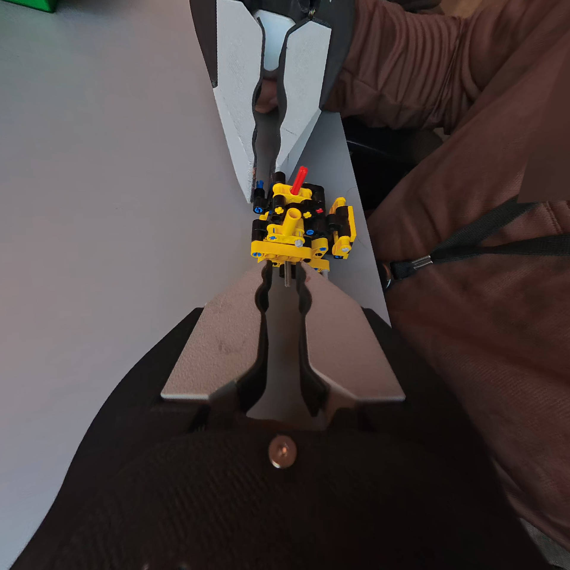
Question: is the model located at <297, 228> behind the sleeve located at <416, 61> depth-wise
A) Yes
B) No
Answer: B

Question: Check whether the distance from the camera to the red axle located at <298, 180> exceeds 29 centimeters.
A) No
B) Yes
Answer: A

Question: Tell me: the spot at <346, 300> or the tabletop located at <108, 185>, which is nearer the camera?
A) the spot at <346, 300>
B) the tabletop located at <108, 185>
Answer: A

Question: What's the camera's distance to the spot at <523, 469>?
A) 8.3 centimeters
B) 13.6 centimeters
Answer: B

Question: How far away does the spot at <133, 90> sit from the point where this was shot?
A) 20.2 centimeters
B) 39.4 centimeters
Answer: A

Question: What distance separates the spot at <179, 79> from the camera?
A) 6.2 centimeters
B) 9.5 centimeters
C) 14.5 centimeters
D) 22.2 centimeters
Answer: D

